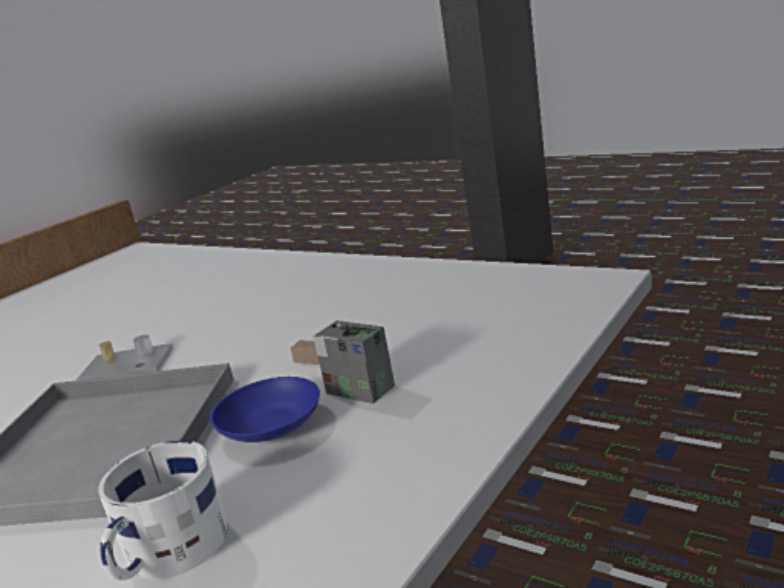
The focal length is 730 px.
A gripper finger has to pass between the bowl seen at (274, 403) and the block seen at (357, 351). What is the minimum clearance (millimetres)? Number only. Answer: 18
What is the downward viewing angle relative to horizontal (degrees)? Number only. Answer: 21
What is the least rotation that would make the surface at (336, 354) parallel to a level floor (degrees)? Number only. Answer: 90
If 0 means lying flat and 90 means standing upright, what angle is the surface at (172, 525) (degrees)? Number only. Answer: 89
